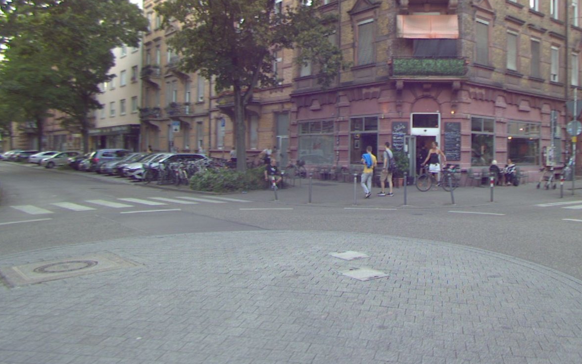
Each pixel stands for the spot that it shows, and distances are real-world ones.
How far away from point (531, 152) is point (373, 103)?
9981 mm

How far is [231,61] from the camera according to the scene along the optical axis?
21.6 meters

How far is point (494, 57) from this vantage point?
869 inches

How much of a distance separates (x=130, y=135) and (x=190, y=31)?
110 feet

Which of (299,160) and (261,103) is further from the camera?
(261,103)

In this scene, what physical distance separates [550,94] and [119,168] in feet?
82.2

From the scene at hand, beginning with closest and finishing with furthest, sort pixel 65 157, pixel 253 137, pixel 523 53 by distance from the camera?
pixel 523 53 → pixel 253 137 → pixel 65 157

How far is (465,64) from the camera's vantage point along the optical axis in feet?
68.4

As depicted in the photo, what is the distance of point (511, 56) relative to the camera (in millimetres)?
23325

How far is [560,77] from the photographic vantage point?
2647 cm

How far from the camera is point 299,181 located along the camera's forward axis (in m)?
22.5

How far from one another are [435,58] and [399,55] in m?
1.53

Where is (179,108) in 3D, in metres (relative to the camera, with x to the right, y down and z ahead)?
(-8.89, -5.71, 40.22)

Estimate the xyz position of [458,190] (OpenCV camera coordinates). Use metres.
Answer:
(6.00, 0.33, 17.06)

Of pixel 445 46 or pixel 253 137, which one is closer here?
pixel 445 46

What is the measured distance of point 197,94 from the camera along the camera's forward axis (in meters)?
37.9

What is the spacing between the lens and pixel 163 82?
42857mm

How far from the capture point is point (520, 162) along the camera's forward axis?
24068 millimetres

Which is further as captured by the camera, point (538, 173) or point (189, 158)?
point (189, 158)

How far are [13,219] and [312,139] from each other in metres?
16.4

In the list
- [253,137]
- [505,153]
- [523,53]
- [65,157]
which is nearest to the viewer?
[505,153]

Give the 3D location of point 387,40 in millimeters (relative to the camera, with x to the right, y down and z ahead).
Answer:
(4264, -6047, 20992)

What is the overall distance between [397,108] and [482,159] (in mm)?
4840
